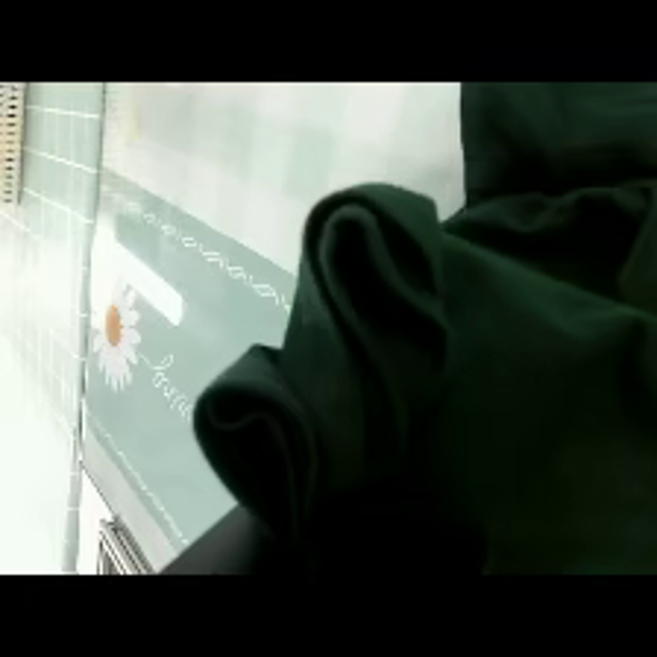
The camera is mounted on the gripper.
The camera sees the surface at column 186, row 101 at a depth of 0.460 m.
The extra depth of the surface at column 39, row 329 over the surface at column 356, row 130 is 0.510 m.
The range from the camera to the surface at column 112, row 415 is 0.640 m.
The camera sees the surface at column 332, row 186 at a depth of 0.337 m.
The depth of the surface at column 206, row 112 is 0.438 m.
The range from the camera to the surface at column 133, row 324 is 0.580 m.
The direct distance between the surface at column 332, row 186 and the surface at column 112, row 415 works out to 0.382 m.
